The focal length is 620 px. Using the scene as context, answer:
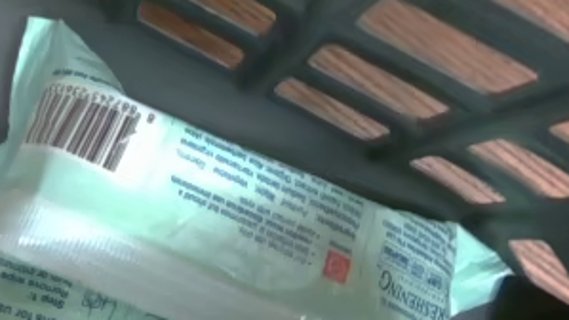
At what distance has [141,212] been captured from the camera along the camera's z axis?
120 millimetres

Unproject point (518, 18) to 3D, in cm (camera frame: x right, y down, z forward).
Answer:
(3.0, -1.9, 8.4)

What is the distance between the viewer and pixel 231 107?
0.511 ft

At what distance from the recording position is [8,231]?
11.5cm

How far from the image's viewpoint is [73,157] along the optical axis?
0.386 feet

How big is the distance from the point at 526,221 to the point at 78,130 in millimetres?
95

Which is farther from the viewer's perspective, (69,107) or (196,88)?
(196,88)

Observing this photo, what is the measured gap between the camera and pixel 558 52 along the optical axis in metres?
0.089

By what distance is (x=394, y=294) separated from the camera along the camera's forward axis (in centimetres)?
13.5

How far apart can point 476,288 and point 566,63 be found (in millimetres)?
79

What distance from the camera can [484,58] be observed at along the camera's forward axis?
9.7 centimetres

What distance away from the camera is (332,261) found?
13.1cm

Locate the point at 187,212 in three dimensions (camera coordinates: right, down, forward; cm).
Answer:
(-1.9, 1.0, 12.2)

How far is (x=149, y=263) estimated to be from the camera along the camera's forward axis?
0.120 m

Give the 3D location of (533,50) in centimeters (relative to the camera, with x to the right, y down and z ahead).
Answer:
(3.4, -1.5, 9.0)

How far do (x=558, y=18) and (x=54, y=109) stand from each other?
0.297ft

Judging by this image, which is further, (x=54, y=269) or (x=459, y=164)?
(x=459, y=164)

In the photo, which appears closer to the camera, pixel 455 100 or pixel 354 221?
pixel 455 100

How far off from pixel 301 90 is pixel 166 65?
0.115 feet

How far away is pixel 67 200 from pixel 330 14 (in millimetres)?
61

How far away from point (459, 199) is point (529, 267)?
0.021 metres
